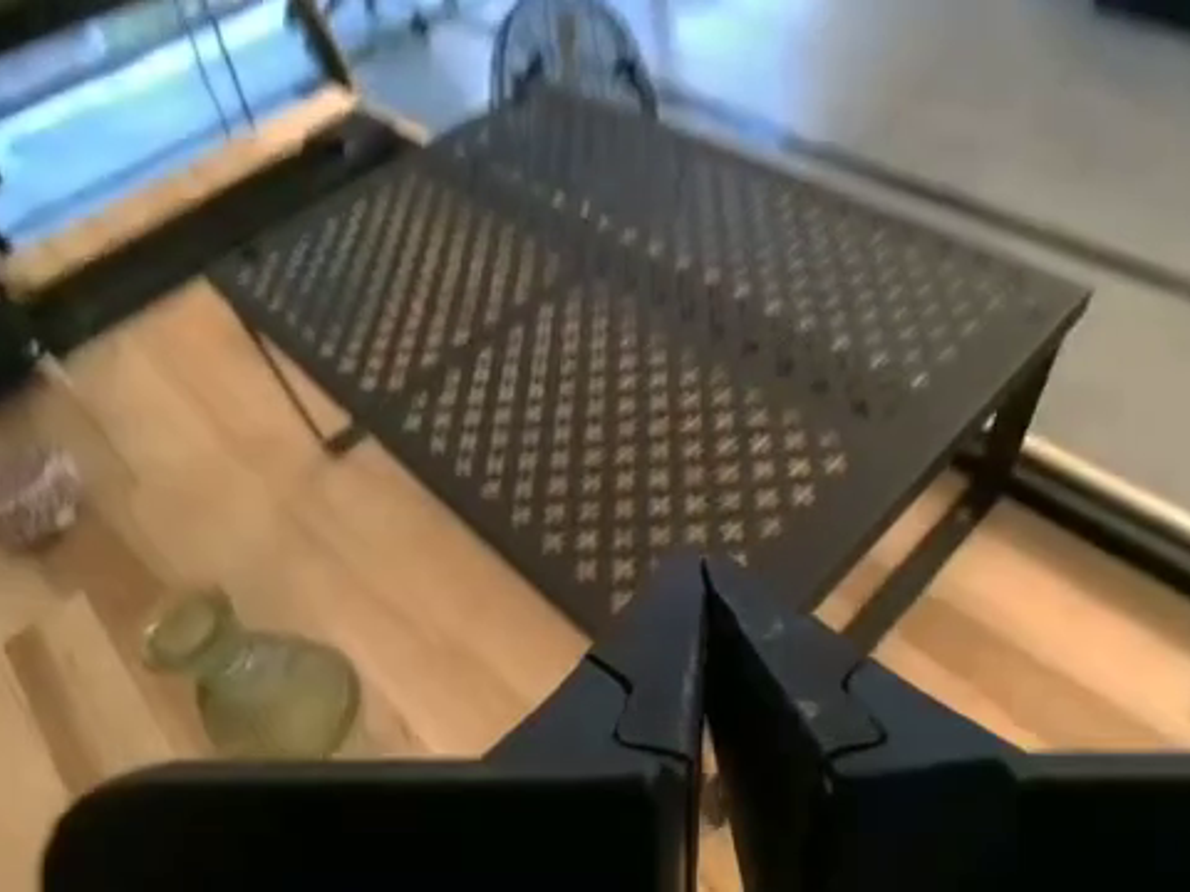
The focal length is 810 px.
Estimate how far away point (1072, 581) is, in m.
0.365
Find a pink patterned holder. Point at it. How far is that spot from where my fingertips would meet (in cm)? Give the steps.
Where the fingertips would meet: at (713, 585), depth ~ 10.9 cm
Pink patterned holder: at (16, 491), depth ~ 44.6 cm
Ahead = object depth - fingertip depth = 44.6 - 10.9 = 33.7 cm
Right of the fingertips ~ -35.6 cm
Down from the fingertips ~ 0.6 cm
Straight-line distance = sqrt(ahead**2 + right**2 + down**2) = sqrt(33.7**2 + (-35.6)**2 + 0.6**2) = 49.0 cm
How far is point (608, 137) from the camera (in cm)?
39.8
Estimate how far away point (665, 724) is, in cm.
6.2
